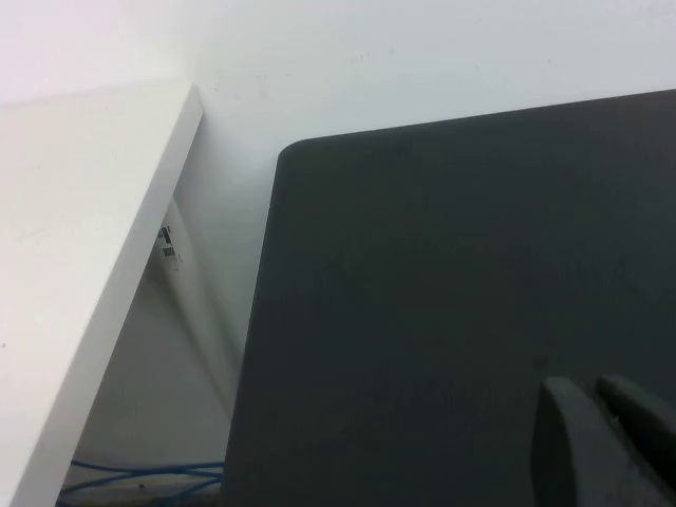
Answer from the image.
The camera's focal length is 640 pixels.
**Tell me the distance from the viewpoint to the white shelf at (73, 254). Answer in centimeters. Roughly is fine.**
46

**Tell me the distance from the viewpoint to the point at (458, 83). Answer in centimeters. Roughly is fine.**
62

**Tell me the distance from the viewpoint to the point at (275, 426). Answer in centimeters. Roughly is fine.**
40

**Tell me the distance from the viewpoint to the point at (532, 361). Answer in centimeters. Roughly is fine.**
42

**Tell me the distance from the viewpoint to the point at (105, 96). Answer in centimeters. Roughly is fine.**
65

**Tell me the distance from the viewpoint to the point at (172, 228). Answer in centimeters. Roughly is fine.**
66

